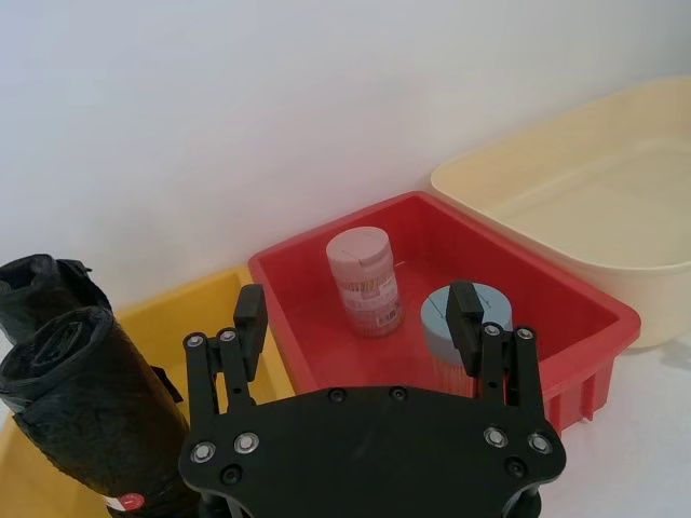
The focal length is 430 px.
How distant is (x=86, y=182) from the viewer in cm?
31.5

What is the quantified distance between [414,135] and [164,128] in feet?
0.761

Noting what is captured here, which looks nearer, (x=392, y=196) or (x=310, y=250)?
(x=310, y=250)

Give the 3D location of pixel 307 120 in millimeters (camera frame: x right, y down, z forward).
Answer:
(-33, -123, 374)

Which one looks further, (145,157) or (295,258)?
(295,258)

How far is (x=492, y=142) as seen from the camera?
45.8 cm

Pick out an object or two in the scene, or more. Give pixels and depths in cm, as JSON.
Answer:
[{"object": "stickered roll", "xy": [98, 410], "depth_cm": 15.3}, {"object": "broad black palm plate", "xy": [373, 448], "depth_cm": 10.1}]

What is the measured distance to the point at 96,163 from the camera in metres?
0.314

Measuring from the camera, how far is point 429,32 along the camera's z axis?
15.27 inches

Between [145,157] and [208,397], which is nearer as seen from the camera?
[208,397]

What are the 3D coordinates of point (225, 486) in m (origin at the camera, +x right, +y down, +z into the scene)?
(-0.027, 0.051, 0.095)

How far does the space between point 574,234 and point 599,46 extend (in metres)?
0.230

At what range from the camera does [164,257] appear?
0.359 m

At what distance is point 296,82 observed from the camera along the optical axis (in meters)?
0.357

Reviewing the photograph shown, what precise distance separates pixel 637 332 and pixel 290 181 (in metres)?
0.285

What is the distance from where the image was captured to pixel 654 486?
0.743 ft

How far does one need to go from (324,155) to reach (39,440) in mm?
307

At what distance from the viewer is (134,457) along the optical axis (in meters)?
0.167
